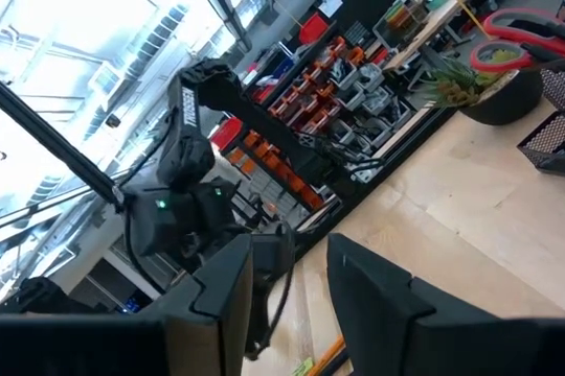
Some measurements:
Measured only along the gripper's pointing direction, how far away from the fingertips is the red-handled scissors at <540, 40>?
25.7 centimetres
Measure the sideways offset of the red-handled scissors at <540, 40> from the jaws.
26.5 centimetres to the right
To aim straight at the red-handled scissors at <540, 40>, how far up or down in the end effector's frame should the gripper travel?
7.7 centimetres up
